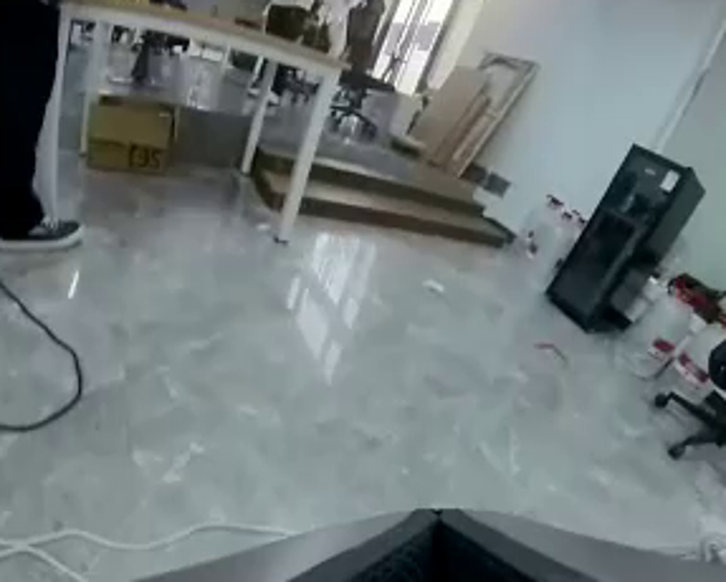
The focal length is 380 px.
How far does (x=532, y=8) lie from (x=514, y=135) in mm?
1235

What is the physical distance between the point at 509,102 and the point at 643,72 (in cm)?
112.2

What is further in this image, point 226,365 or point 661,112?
point 661,112

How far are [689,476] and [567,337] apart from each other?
917 millimetres

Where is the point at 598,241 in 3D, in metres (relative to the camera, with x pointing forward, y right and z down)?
(1.914, 1.318, -0.305)

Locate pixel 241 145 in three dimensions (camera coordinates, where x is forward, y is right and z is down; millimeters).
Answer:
(2260, -738, -872)

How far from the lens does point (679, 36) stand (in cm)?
184.6

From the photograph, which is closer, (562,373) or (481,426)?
(481,426)

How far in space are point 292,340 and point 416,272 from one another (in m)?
0.90

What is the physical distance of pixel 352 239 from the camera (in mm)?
1943

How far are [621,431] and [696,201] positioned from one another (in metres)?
1.47

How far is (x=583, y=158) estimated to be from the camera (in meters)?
2.51

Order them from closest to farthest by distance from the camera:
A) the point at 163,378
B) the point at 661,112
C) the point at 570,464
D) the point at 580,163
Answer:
the point at 163,378 < the point at 570,464 < the point at 661,112 < the point at 580,163

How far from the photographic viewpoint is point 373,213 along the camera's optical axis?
218.6cm

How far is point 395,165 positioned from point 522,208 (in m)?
1.11

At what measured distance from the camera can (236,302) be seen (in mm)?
1196

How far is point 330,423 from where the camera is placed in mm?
894

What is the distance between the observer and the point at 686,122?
1934mm

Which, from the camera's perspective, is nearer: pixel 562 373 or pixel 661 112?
pixel 562 373

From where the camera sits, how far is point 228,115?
2143 millimetres

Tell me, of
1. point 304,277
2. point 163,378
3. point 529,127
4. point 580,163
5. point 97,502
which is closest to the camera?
point 97,502

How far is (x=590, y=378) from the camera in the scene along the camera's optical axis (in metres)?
1.51

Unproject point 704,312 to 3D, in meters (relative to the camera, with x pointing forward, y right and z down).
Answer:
(1.759, 2.044, 0.091)
